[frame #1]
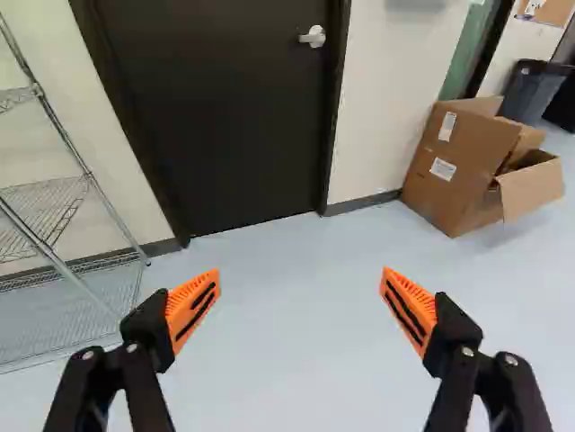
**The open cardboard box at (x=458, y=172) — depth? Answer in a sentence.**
Looking through the camera, the open cardboard box at (x=458, y=172) is about 120.0 cm away.

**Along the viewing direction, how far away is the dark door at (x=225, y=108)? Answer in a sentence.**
Seen from the camera, the dark door at (x=225, y=108) lies at a depth of 102.1 cm.

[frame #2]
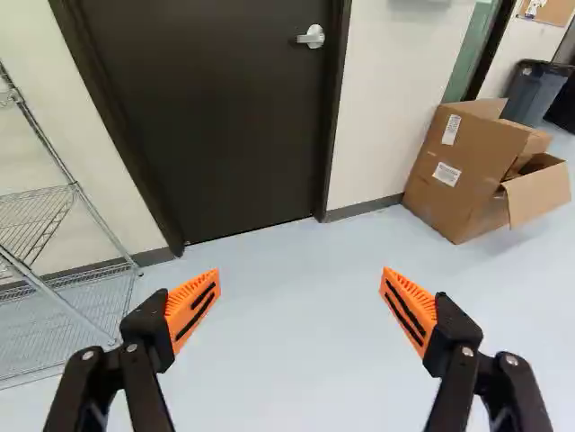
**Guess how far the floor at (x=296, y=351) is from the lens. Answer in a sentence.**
The distance between the camera and the floor at (x=296, y=351) comes out to 85.7 cm.

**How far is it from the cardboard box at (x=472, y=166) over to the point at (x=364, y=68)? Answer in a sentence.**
In the real scene, the cardboard box at (x=472, y=166) and the point at (x=364, y=68) are separated by 74.1 cm, point to point.

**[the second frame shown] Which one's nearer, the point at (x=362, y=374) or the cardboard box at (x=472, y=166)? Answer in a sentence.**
Depth-wise, of the point at (x=362, y=374) and the cardboard box at (x=472, y=166), the nearer is the point at (x=362, y=374).

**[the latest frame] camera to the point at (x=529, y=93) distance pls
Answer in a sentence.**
The point at (x=529, y=93) has a depth from the camera of 227.2 cm.

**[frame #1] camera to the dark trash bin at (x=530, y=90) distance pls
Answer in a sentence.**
The camera is separated from the dark trash bin at (x=530, y=90) by 228.7 cm.

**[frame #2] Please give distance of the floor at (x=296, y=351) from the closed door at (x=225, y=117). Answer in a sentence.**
A straight line from the floor at (x=296, y=351) to the closed door at (x=225, y=117) would be 106.1 cm long.

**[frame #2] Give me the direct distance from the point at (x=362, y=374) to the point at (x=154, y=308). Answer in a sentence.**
The point at (x=154, y=308) lies at a distance from the point at (x=362, y=374) of about 90.1 cm.

